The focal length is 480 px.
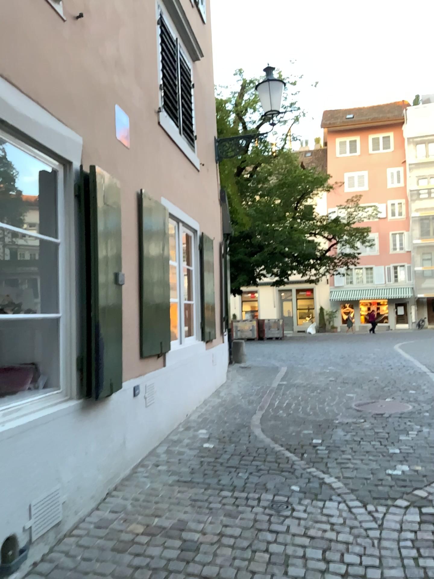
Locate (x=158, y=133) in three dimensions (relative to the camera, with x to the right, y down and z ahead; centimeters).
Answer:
(-60, -155, 499)

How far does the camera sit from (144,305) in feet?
13.7

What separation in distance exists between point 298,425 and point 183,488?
190 centimetres

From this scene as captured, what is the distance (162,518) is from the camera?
2.93m

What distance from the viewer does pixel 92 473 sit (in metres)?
3.10

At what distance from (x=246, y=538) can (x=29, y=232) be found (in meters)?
2.27

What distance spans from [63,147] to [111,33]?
1.40 meters

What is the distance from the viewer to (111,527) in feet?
9.24

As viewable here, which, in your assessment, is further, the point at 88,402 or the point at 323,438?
the point at 323,438

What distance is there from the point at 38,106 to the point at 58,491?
2146mm

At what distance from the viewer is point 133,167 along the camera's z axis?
4145 millimetres

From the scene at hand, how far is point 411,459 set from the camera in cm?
387

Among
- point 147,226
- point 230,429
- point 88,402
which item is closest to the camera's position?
point 88,402

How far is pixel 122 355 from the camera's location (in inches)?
137

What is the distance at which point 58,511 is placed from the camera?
2.69 metres

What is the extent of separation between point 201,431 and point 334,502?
1775 mm

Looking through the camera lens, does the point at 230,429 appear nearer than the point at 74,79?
No

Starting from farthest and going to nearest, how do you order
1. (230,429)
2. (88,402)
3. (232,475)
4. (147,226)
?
(230,429), (147,226), (232,475), (88,402)

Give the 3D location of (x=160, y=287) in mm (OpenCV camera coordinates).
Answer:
(-530, 39, 4598)

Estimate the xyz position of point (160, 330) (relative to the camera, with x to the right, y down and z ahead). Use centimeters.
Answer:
(-52, 44, 454)

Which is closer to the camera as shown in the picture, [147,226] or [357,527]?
[357,527]

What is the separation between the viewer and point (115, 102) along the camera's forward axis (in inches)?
150

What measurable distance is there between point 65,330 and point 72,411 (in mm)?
514
